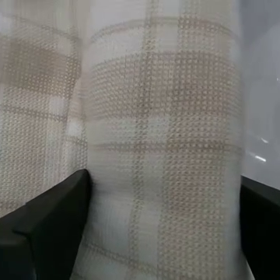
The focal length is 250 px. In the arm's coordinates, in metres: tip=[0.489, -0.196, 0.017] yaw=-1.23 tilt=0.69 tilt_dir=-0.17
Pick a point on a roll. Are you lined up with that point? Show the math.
Roll: pixel (166, 156)
Where the gripper would land if it went straight down: (153, 186)
Offset right in the picture ≈ -0.010 m (measured in the arm's xy plane; from this camera angle, the point appears right of the landing spot)
Offset up in the picture ≈ 0.008 m
Picture right, in the arm's axes = (cos(yaw), sin(yaw)) = (cos(-1.23), sin(-1.23)) = (0.334, -0.942)
Picture up, in the arm's axes = (-sin(yaw), cos(yaw)) = (0.942, 0.334)
Move = offset right × picture right + offset up × picture up = -0.010 × (0.334, -0.942) + 0.008 × (0.942, 0.334) = (0.004, 0.012) m
Target = tip + move = (0.489, -0.196) + (0.004, 0.012) = (0.493, -0.184) m
Length of the move = √(0.004² + 0.012²) = 0.013 m
Lined up (within 0.02 m)? 0.013 < 0.02, so yes
